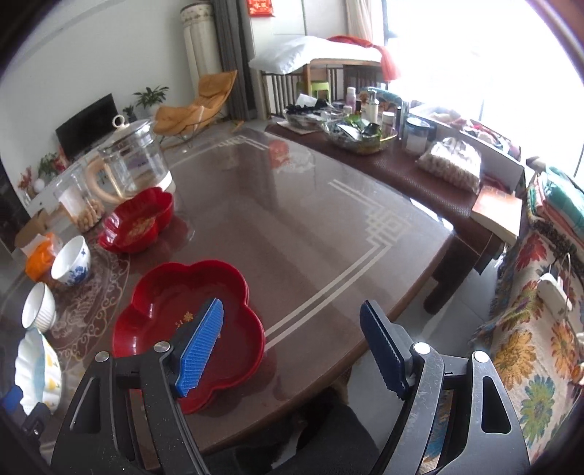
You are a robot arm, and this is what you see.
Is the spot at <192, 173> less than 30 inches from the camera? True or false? True.
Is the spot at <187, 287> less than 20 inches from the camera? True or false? True.
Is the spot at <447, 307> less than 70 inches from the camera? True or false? True.
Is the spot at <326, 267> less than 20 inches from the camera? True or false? True.
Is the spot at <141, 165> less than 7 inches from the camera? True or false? False.
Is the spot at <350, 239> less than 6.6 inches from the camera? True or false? False.
